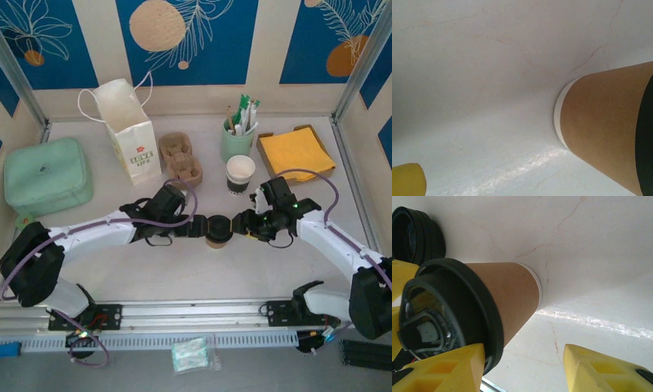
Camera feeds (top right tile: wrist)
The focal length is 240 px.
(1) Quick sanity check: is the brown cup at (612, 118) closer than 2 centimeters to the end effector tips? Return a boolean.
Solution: false
